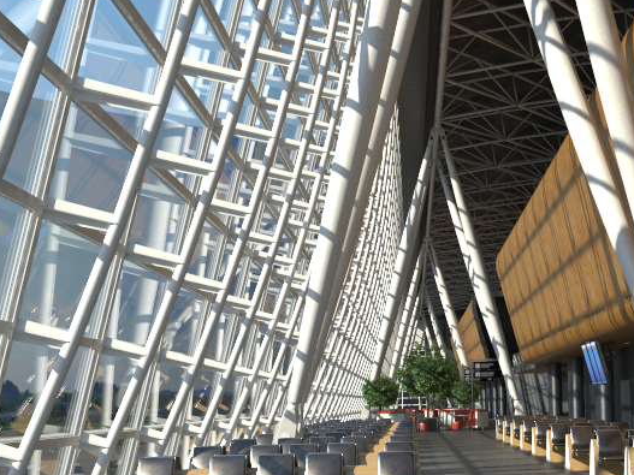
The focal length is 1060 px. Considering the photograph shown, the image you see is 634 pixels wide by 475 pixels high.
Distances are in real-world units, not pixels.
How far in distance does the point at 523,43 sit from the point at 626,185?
30583 mm

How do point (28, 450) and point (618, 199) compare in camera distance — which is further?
point (618, 199)

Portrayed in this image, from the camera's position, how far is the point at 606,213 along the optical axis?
21.1 metres

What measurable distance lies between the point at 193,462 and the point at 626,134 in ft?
31.1

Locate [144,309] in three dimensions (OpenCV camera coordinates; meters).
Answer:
(-2.24, 0.96, 14.07)

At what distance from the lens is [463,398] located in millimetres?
60240

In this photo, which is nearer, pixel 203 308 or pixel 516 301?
pixel 203 308

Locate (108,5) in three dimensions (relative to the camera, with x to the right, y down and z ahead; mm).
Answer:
(-1971, -2188, 10679)

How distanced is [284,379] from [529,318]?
59.5 feet

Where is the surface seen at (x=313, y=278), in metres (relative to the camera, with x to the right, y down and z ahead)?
(-0.06, 0.75, 19.28)

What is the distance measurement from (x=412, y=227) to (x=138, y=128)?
3933cm

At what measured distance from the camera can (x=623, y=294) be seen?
23925 millimetres

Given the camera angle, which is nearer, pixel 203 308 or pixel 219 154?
pixel 219 154

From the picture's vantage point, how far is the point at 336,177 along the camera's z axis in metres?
19.1

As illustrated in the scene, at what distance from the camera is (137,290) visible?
13.6 meters

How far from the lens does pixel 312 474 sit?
11658 mm

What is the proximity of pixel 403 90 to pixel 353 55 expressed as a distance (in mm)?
14730

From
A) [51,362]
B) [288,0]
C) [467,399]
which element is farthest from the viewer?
[467,399]

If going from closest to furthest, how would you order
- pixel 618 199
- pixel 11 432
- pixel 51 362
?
pixel 11 432, pixel 51 362, pixel 618 199

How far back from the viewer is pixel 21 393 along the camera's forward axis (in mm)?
10323

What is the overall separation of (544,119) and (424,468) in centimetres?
4262

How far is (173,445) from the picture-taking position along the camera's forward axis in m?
17.4

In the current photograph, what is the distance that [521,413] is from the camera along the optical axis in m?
51.3
